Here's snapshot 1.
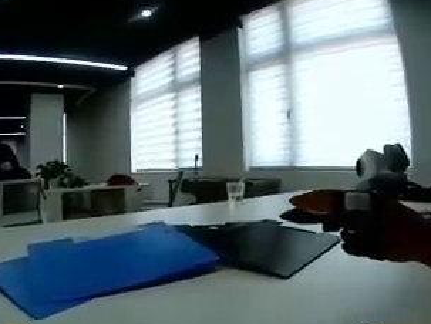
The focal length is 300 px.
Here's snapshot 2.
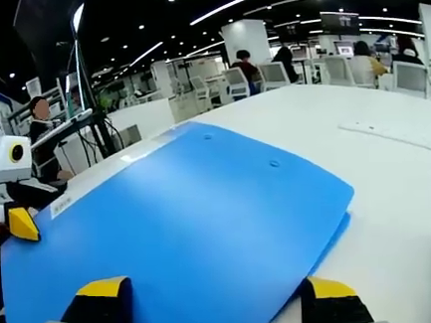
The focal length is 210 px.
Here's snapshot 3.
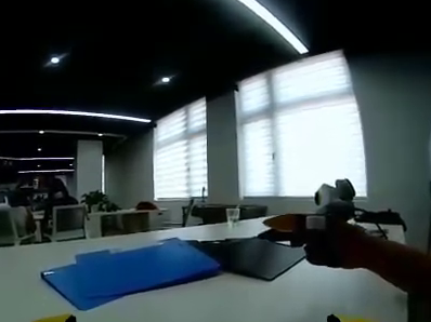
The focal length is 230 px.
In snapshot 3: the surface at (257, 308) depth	1.1 ft.
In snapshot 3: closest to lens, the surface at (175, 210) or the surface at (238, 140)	The surface at (238, 140).
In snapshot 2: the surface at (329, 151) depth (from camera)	0.9 ft.
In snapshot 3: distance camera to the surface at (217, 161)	13.0 ft.
